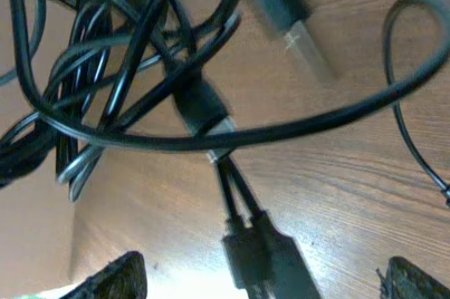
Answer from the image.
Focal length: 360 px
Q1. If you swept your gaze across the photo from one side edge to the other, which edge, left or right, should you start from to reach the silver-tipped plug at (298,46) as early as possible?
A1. Right

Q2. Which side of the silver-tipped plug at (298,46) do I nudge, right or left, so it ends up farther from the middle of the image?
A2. Left

